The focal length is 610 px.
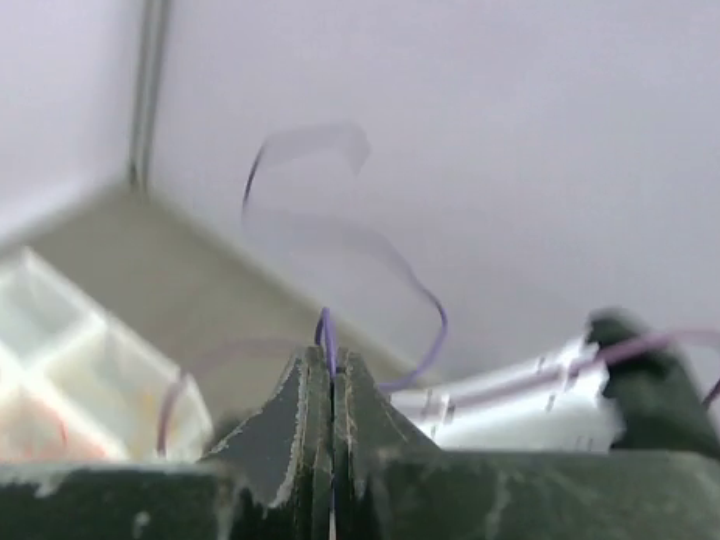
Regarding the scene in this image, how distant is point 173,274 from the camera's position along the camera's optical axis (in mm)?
928

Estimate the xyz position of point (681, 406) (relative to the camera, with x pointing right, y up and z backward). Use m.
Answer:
(0.224, -0.096, -0.426)

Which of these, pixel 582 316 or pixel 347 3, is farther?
pixel 582 316

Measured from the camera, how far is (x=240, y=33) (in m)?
0.849

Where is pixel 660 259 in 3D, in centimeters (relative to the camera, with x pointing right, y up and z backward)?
(35.3, 1.2, -72.4)

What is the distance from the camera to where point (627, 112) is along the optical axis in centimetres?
66.1

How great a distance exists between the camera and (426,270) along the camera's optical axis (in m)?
0.893

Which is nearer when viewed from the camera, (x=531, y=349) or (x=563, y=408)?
(x=563, y=408)

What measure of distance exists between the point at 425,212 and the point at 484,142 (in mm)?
134

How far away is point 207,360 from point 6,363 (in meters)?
0.258

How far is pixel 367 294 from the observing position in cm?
96.9

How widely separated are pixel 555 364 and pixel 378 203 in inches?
18.29

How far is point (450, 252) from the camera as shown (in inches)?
33.90

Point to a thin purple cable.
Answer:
(330, 327)

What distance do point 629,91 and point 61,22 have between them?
69.6 cm

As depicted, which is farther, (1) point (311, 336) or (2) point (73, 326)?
(1) point (311, 336)

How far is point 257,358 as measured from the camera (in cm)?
86.7

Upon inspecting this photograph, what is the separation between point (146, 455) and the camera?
708 millimetres
